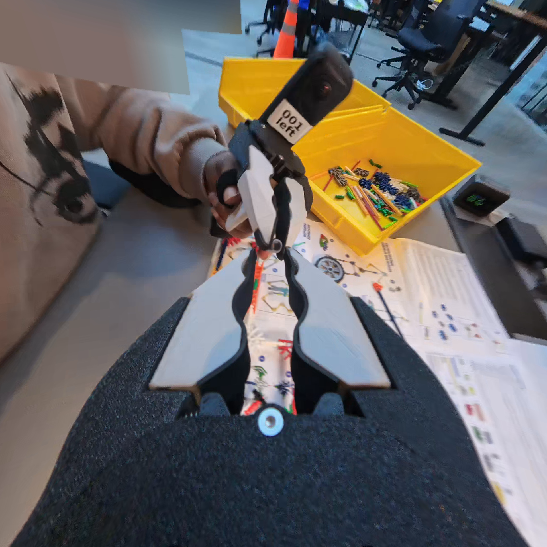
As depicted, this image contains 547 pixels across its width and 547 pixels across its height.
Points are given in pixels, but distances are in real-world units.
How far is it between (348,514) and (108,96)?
41.5 cm

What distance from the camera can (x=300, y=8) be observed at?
1.920 m

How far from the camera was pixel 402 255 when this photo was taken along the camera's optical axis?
0.386 meters

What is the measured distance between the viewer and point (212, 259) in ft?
1.018

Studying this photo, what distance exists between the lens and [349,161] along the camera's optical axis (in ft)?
1.648

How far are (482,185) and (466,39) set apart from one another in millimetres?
4159

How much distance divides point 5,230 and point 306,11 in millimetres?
2774

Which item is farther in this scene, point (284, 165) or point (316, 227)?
point (316, 227)

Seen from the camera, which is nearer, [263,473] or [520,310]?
[263,473]

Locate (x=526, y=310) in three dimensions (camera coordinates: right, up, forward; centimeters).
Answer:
(41.4, -6.0, 37.5)

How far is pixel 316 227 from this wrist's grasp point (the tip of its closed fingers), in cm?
25.1

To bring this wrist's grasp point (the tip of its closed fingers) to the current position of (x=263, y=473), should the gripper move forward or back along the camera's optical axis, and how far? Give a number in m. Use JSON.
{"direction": "back", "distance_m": 0.109}

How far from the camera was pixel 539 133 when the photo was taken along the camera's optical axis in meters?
3.539

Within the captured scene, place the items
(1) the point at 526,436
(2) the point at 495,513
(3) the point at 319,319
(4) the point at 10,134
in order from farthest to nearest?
(1) the point at 526,436 → (4) the point at 10,134 → (3) the point at 319,319 → (2) the point at 495,513

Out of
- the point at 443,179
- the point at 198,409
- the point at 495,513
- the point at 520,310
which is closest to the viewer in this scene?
the point at 495,513

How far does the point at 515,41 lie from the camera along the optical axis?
14.299ft

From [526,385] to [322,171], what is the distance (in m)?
0.451

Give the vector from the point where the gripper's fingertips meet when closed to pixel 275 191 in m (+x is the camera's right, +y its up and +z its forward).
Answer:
(0.002, 0.062, 0.061)

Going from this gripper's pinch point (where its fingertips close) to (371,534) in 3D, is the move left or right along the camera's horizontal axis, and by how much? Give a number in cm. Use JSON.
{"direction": "right", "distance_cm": 1.6}

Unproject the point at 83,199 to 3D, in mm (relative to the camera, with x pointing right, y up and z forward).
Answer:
(-218, 85, 264)

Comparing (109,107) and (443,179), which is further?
(443,179)

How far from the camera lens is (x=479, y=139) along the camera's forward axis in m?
2.813

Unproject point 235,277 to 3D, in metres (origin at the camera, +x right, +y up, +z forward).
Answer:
(-0.018, -0.002, 0.107)

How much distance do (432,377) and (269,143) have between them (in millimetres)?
221

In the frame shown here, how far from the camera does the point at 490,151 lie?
2.674m

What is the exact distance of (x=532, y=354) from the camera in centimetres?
32.5

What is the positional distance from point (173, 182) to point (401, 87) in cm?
409.5
